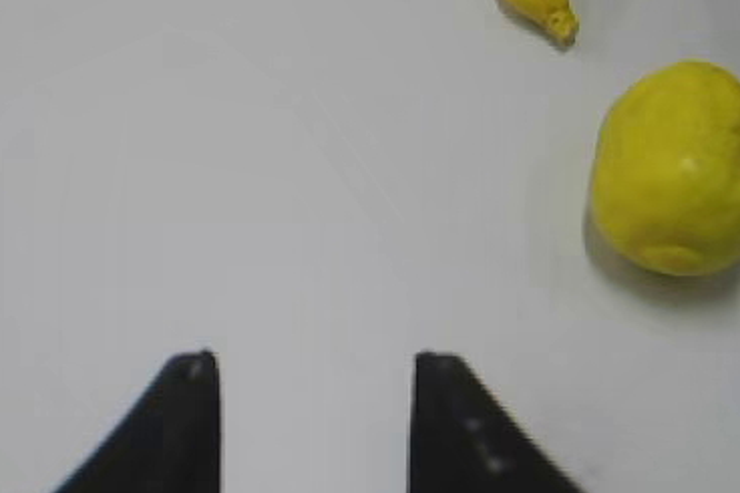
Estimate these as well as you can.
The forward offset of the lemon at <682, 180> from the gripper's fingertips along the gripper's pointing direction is 0.228 metres.
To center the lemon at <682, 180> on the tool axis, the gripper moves 0.134 metres right and 0.057 metres down.
